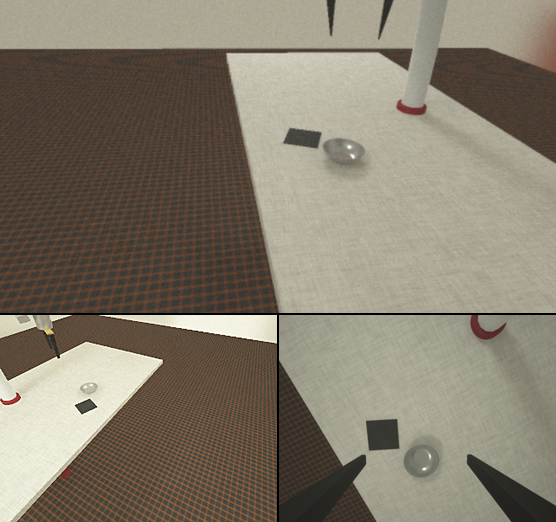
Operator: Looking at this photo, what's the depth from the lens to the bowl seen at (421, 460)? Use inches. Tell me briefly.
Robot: Roughly 16.0in from the viewpoint.
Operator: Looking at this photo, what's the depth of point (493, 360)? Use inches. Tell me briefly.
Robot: Roughly 15.0in from the viewpoint.
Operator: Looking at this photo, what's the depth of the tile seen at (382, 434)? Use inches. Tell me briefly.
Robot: Roughly 15.5in from the viewpoint.
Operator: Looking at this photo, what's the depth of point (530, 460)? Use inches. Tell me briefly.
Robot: Roughly 16.6in from the viewpoint.
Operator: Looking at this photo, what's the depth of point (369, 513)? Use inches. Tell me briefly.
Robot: Roughly 55.7in from the viewpoint.
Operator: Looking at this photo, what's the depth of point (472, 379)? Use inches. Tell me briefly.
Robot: Roughly 15.2in from the viewpoint.
